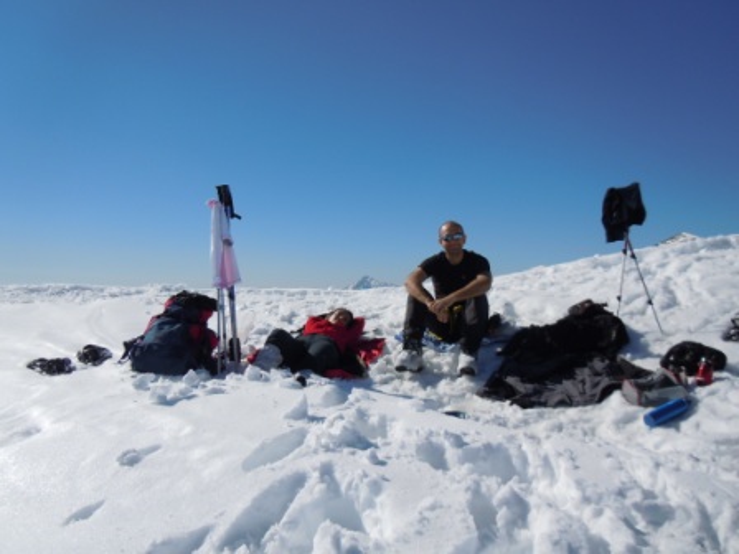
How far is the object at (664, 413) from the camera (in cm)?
300.0
